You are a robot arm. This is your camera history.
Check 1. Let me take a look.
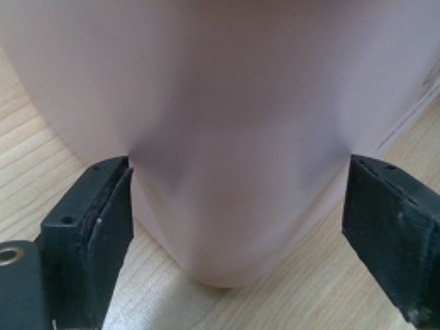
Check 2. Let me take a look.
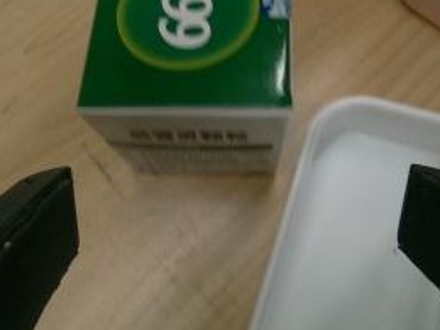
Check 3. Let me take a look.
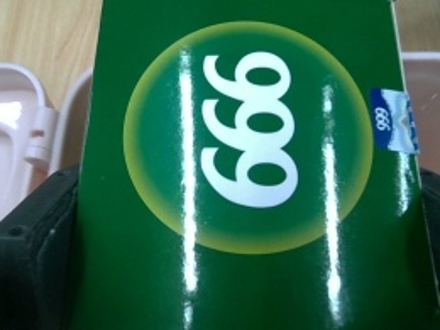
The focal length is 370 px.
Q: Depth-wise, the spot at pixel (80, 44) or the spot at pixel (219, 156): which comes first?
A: The spot at pixel (219, 156) is nearer.
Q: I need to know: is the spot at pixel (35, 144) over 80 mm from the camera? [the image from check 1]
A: Yes
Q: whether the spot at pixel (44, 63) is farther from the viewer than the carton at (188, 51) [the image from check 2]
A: Yes
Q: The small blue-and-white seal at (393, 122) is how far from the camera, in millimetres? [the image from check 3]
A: Maybe 75 mm.
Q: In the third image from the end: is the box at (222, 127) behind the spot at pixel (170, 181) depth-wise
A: No
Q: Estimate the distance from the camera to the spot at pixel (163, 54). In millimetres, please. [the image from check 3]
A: Its depth is about 79 mm.
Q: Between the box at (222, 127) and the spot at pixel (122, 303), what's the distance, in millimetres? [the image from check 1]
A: Around 99 mm.
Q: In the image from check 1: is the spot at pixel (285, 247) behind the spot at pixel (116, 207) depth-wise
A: Yes
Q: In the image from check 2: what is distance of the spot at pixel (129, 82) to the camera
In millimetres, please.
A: 129 mm, roughly.
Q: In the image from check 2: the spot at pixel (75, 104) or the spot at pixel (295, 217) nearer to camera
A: The spot at pixel (295, 217), I think.
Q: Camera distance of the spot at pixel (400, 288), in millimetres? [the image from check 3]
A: Roughly 66 mm.
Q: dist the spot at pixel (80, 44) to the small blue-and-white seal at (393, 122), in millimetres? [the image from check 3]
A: I get 277 mm.
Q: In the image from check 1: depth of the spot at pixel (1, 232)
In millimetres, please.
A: Maybe 148 mm.
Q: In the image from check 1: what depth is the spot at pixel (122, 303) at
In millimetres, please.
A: The depth is 137 mm.
